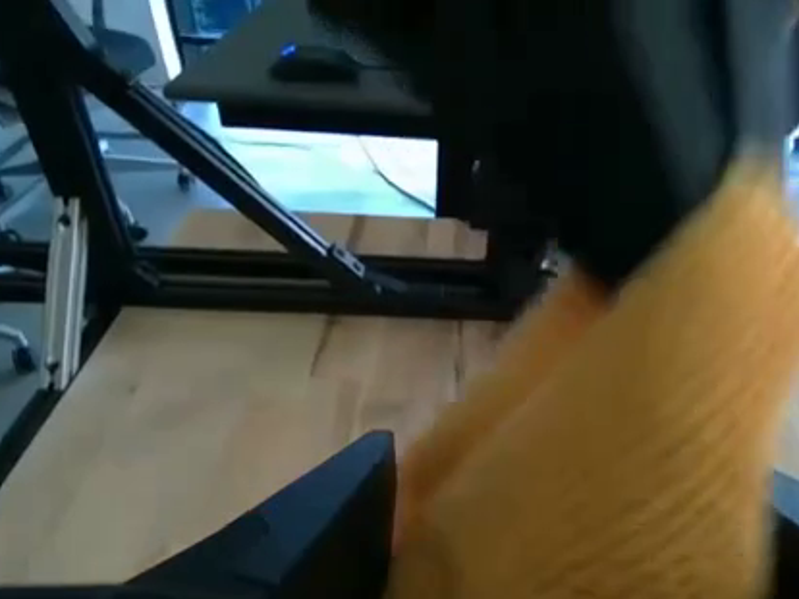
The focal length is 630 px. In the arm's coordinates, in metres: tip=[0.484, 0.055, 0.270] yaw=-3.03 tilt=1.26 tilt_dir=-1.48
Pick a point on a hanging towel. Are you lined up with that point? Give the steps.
Hanging towel: pixel (622, 464)
Spot straight below the gripper: (538, 455)
Gap right in the picture ≈ 0.004 m
Gap up in the picture ≈ -0.030 m
Picture right, in the arm's axes = (cos(yaw), sin(yaw)) = (cos(-3.03), sin(-3.03)) = (-0.994, -0.111)
Picture up, in the arm's axes = (-sin(yaw), cos(yaw)) = (0.111, -0.994)
Move = gap right × picture right + gap up × picture up = 0.004 × (-0.994, -0.111) + (-0.030) × (0.111, -0.994) = (-0.007, 0.029) m
Target = tip + move = (0.484, 0.055) + (-0.007, 0.029) = (0.477, 0.084) m
Length of the move = √((-0.007)² + 0.029²) = 0.030 m
Lined up (within 0.02 m)? 0.030 ≥ 0.02, so no
